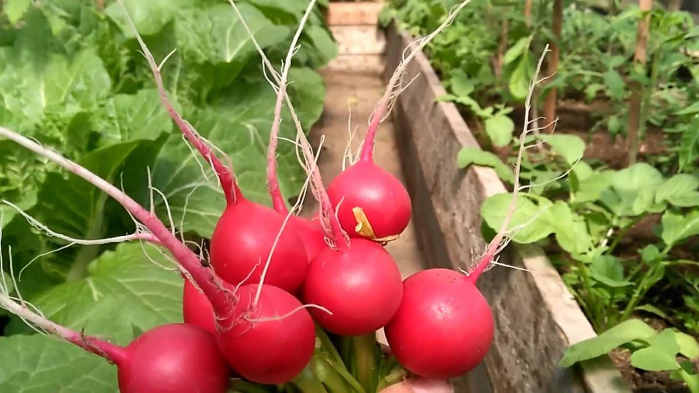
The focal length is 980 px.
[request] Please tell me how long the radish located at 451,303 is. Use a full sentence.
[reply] The maximum extent of the radish located at 451,303 is roughly 9.8 cm.
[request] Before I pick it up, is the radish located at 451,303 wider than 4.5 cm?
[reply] nope
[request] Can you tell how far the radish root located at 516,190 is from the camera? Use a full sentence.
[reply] The range from the camera to the radish root located at 516,190 is 29.2 cm.
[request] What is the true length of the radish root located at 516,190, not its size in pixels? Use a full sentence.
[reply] From one end to the other, the radish root located at 516,190 is roughly 7.3 cm.
